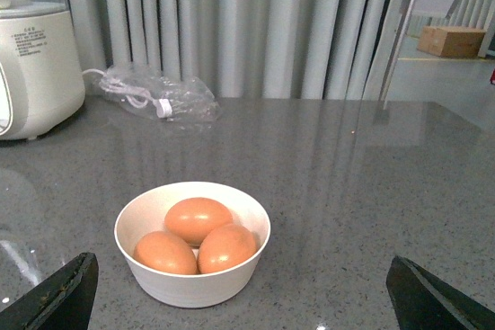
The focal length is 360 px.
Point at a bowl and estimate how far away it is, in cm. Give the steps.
Position in the image: (140, 218)
Edge pixels: (133, 274), (261, 206)
Span in pixels = √((261 − 133)² + (274 − 206)²) = 145 px
True span ≈ 11.4 cm
Distance from the camera = focal length × true span ÷ span in pixels = 360 × 11.4 ÷ 145 = 28.3 cm
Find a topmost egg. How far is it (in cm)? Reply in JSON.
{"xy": [192, 218], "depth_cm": 29.3}
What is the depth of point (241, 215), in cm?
30.7
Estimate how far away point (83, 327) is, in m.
0.09
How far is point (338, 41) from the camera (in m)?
0.68
